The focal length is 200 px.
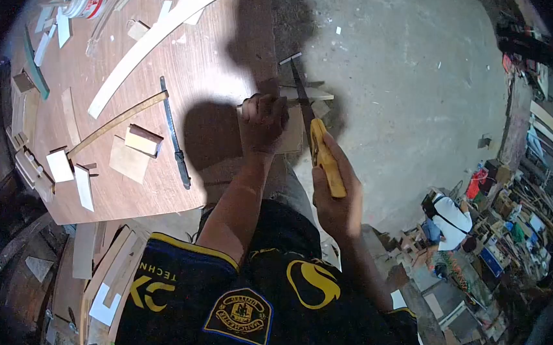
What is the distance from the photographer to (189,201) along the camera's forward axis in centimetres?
55.7

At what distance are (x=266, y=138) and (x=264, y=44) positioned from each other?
220 millimetres

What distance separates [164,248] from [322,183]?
0.745 feet

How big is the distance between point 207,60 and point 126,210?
1.853ft

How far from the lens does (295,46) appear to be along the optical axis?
1003 mm

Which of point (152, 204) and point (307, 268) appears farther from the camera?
point (152, 204)

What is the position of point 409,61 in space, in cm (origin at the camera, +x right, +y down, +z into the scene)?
(101.9, -87.6, 110.6)

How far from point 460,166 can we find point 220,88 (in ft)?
10.187

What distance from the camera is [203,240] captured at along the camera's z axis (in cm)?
26.5

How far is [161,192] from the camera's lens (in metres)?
0.530

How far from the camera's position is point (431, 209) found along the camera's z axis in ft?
5.939

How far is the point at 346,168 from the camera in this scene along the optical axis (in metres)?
0.265

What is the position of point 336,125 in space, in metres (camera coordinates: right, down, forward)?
(0.411, -0.330, 1.312)

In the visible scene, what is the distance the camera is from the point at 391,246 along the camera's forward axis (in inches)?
90.74

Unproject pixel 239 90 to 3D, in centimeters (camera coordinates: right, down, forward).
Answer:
(-8.6, -19.0, 42.5)

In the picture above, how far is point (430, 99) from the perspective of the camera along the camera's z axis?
4.321 feet

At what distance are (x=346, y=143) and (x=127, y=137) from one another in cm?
135.1

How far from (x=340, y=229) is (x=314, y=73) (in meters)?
1.096

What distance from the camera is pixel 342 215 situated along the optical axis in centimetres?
24.8

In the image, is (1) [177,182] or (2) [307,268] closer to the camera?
(2) [307,268]
